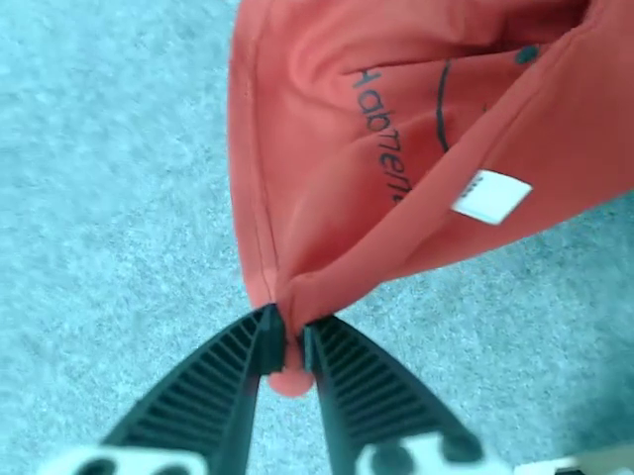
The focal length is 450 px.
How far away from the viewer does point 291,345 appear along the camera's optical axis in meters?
0.127

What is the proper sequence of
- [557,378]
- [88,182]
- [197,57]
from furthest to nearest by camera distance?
[88,182], [197,57], [557,378]

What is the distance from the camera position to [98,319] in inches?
13.19

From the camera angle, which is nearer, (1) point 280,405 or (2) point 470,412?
(2) point 470,412

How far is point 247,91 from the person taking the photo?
0.796ft

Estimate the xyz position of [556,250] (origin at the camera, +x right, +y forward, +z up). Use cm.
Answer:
(13.1, 24.4, -0.7)

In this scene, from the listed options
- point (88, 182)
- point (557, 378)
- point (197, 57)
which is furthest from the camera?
point (88, 182)

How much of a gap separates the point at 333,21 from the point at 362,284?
15.7 centimetres

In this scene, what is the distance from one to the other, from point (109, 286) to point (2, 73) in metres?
0.181

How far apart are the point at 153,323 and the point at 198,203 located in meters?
0.095

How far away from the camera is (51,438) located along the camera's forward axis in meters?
0.361

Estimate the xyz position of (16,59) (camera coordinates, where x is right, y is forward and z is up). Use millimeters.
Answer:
(-222, 330, 133)

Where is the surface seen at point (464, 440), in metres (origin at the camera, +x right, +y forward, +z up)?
(0.025, 0.075, -0.034)

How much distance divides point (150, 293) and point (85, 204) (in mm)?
81

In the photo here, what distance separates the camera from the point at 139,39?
0.983 ft

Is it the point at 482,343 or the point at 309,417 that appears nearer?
the point at 482,343

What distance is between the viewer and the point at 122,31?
303 mm

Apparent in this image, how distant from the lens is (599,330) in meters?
0.242

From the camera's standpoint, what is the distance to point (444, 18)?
0.210 metres

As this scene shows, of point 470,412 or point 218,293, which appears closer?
point 470,412

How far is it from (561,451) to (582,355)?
0.057 m

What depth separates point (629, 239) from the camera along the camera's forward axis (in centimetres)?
23.4

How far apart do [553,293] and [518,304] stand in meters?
0.019
